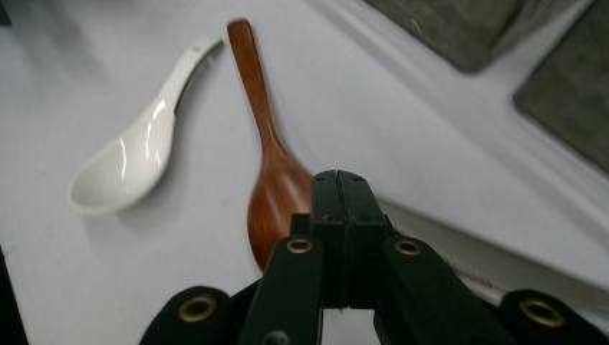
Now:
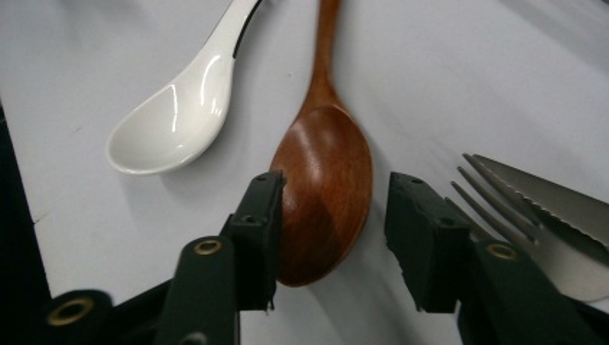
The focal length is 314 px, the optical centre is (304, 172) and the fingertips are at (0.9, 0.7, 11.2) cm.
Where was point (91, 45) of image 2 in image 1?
[55, 99]
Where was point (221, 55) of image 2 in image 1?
[165, 112]
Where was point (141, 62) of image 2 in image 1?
[99, 114]
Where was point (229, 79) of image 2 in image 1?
[170, 132]
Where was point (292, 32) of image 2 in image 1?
[224, 90]
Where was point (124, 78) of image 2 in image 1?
[84, 128]
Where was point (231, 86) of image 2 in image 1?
[172, 138]
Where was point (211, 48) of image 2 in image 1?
[157, 105]
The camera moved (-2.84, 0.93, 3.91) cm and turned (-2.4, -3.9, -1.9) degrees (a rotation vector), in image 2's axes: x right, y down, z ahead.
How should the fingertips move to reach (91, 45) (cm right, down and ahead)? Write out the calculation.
In image 1: (55, 99)
Lens distortion: small
Corrected for the turn = (55, 99) rotated by (2.4, 3.9, 1.9) degrees = (88, 81)
Parallax in y = 81 - 45 = 36 px
Pixels from centre = 81 - 172 = -91 px
Depth = (focal length · move down - pixels from centre · move ahead) / parallax = (314 · 0.93 - (-91) · 3.91) / 36 = (292.02 - (-355.81)) / 36 = 647.83 / 36 = 18.0 cm
Right of the camera ≈ -12.4 cm
Down from the camera ≈ -7.4 cm
Offset = (right, down, depth) - fingertips = (-12.4, -7.4, 18.0) - (0.9, 0.7, 11.2) = (-13.3, -8.1, 6.8) cm
Between the fingers? no
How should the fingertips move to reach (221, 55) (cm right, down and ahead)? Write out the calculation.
In image 1: (165, 112)
Lens distortion: small
Corrected for the turn = (165, 112) rotated by (2.4, 3.9, 1.9) degrees = (191, 96)
Parallax in y = 96 - 55 = 41 px
Pixels from centre = 96 - 172 = -76 px
Depth = (focal length · move down - pixels from centre · move ahead) / parallax = (314 · 0.93 - (-76) · 3.91) / 41 = (292.02 - (-297.16)) / 41 = 589.18 / 41 = 14.4 cm
Right of the camera = (x - centre x) · depth / focal length = (221 - 304) · 14.4 / 314 = -3.8 cm
Down from the camera = (y - centre y) · depth / focal length = (55 - 172) · 14.4 / 314 = -5.4 cm
Offset = (right, down, depth) - fingertips = (-3.8, -5.4, 14.4) - (0.9, 0.7, 11.2) = (-4.7, -6.1, 3.2) cm
Between the fingers? no
